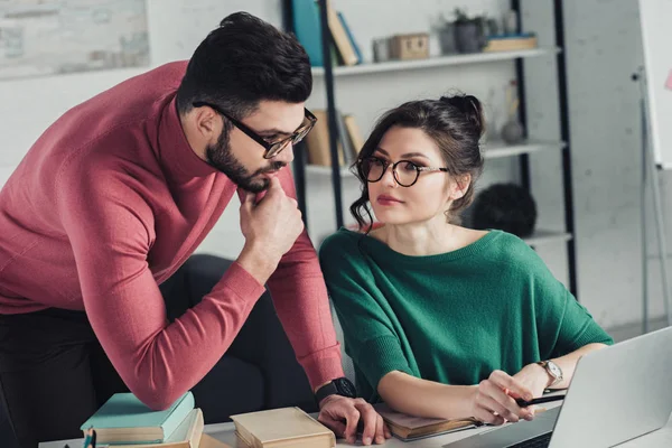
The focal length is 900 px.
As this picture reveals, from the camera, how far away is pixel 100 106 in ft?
5.03

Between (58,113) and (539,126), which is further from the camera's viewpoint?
(539,126)

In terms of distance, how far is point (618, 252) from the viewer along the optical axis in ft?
14.7

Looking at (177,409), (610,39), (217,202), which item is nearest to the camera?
(177,409)

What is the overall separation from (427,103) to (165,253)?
62 cm

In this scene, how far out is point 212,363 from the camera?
145cm

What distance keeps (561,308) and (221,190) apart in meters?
0.71

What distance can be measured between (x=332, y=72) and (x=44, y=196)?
7.11 ft

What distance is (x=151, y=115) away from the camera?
4.92 ft

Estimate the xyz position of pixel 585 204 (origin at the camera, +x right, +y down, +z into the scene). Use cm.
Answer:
(122, -10, 439)

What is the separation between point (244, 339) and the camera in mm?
3154

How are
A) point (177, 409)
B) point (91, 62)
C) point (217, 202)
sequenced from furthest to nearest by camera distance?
point (91, 62) > point (217, 202) > point (177, 409)

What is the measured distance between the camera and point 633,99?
4332 millimetres

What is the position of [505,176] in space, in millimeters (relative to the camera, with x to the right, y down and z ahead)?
(822, -231, 4340)

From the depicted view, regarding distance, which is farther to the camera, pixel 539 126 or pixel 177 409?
pixel 539 126

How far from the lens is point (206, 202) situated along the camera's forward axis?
1.65 meters

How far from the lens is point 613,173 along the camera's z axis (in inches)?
174

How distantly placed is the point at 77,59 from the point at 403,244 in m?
2.22

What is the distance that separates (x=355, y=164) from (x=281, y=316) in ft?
1.13

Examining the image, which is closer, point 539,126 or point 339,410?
point 339,410

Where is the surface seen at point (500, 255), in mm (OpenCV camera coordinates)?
(333, 65, 1816)

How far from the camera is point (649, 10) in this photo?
11.7 feet

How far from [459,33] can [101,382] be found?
2.61 meters
